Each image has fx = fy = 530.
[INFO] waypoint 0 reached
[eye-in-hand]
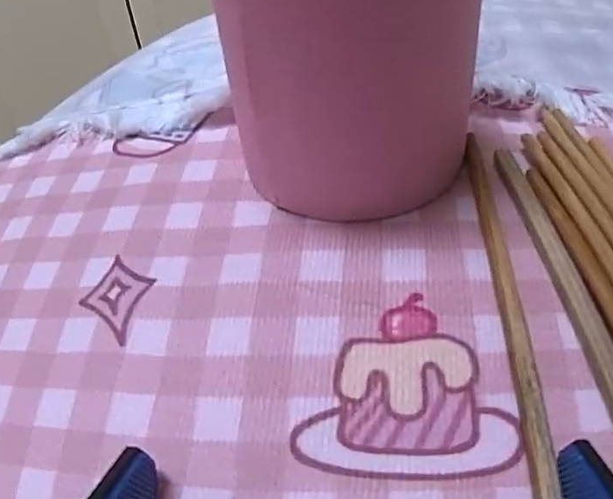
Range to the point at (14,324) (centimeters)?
16
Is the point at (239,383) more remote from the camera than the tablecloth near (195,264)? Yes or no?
no
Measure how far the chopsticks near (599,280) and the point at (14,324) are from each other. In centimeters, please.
18
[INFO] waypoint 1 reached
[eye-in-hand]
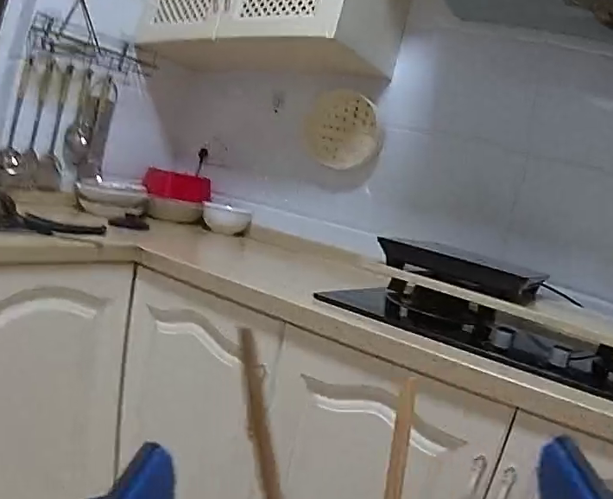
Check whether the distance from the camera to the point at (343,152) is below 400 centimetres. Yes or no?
yes
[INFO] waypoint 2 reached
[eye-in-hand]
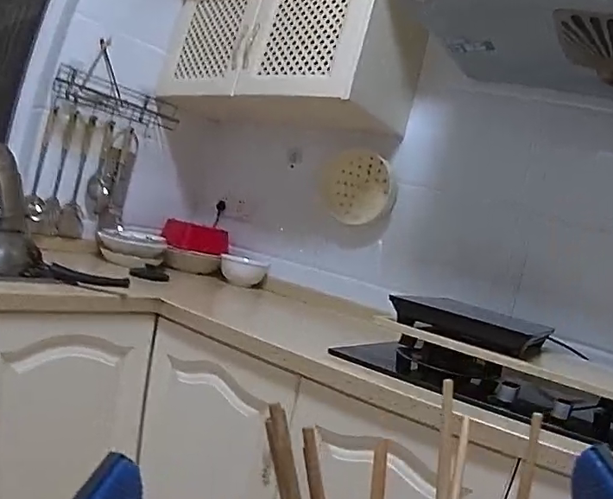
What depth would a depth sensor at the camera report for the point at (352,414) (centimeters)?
86
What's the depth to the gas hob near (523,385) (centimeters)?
87
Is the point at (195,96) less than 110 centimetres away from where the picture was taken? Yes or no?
no
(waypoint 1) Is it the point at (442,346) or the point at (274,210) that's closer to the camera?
point at (442,346)
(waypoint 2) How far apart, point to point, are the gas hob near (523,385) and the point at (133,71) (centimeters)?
146
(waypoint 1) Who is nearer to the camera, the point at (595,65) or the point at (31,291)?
point at (31,291)
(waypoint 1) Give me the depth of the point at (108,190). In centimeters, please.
147
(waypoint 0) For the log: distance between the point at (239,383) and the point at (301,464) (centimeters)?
3
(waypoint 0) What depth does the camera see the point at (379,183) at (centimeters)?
16
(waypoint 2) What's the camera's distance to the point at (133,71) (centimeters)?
160
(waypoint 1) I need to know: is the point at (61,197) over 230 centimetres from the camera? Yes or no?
no
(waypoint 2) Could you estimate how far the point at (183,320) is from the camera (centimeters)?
111
